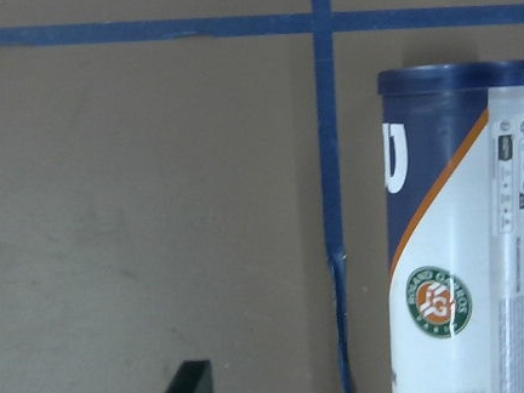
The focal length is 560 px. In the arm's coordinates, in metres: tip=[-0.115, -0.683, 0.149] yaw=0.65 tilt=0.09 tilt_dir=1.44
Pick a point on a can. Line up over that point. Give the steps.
Can: at (466, 129)
Going straight down, the gripper lands at: (347, 266)
Gap right in the picture ≈ 0.044 m
Gap up in the picture ≈ 0.070 m
Picture right, in the arm's axes = (cos(yaw), sin(yaw)) = (cos(0.65), sin(0.65)) = (0.796, 0.605)
Picture up, in the arm's axes = (-sin(yaw), cos(yaw)) = (-0.605, 0.796)
Move = gap right × picture right + gap up × picture up = 0.044 × (0.796, 0.605) + 0.070 × (-0.605, 0.796) = (-0.007, 0.082) m
Target = tip + move = (-0.115, -0.683) + (-0.007, 0.082) = (-0.122, -0.601) m
Length of the move = √((-0.007)² + 0.082²) = 0.082 m
Lined up already (within 0.02 m)? 0.082 ≥ 0.02, so no
